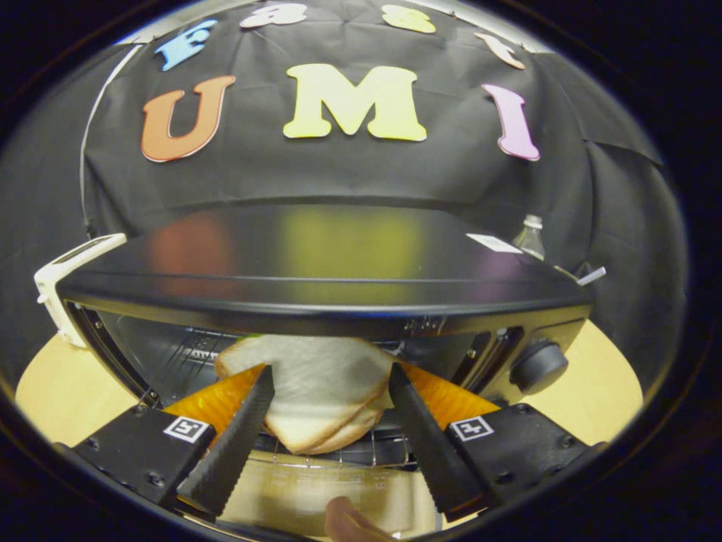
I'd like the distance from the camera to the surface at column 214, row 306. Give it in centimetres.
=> 6.9
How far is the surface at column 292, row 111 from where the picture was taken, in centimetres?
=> 45.1
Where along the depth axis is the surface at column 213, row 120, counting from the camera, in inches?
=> 16.2
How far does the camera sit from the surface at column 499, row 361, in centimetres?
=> 9.4
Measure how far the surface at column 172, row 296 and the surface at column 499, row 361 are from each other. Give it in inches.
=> 5.7
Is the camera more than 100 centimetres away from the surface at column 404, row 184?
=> no
